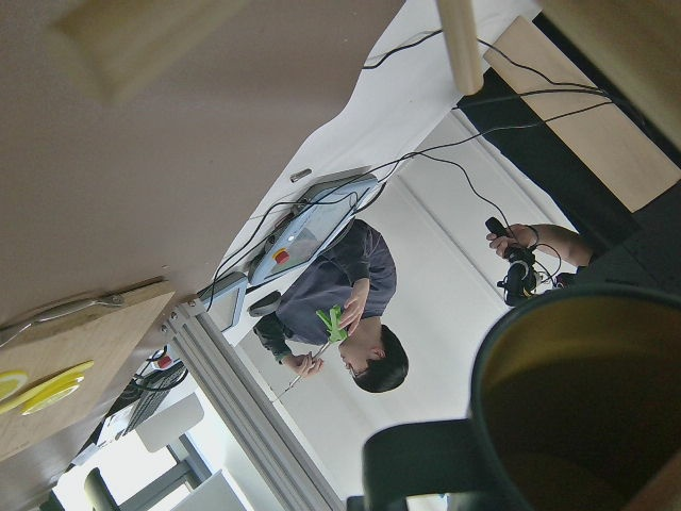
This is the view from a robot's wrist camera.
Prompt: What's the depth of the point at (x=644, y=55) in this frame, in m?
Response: 0.083 m.

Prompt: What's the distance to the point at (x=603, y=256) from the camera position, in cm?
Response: 92.3 cm.

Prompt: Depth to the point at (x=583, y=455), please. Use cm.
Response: 17.0 cm.

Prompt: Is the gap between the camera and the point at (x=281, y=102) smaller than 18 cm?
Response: No.

